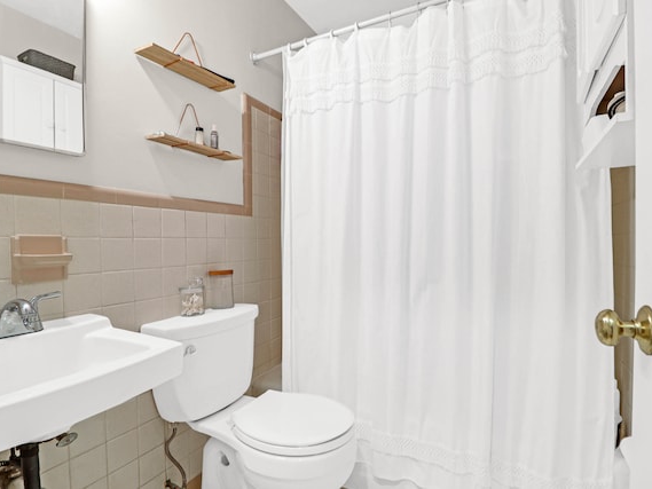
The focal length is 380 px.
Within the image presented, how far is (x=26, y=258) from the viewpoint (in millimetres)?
1014

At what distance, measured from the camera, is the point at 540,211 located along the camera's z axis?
134 centimetres

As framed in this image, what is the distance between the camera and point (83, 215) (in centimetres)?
117

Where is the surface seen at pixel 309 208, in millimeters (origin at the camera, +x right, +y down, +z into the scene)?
(-75, -168, 1780)

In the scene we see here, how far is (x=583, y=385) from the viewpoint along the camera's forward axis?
4.24 feet

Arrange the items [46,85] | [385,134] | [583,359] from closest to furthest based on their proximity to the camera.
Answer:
[46,85]
[583,359]
[385,134]

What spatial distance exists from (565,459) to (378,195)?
1.18m

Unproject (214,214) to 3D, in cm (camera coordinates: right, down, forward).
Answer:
(-49, -13, 165)

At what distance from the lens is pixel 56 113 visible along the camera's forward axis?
1.10 meters

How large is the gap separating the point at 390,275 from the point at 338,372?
0.50 meters

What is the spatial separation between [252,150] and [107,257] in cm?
91

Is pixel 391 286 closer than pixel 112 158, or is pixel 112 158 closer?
pixel 112 158

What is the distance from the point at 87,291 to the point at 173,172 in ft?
1.76

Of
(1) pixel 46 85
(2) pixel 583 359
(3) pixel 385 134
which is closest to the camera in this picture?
(1) pixel 46 85

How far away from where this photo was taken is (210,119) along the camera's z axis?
163 cm

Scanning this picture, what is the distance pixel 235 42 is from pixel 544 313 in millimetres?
1755

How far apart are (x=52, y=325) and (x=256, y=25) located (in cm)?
164

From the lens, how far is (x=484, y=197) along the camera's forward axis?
4.58 ft

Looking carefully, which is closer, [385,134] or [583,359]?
[583,359]

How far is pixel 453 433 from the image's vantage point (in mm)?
1453

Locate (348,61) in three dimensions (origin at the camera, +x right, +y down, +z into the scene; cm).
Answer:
(10, -81, 167)

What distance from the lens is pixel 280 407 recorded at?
4.66ft

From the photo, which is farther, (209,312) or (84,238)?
(209,312)
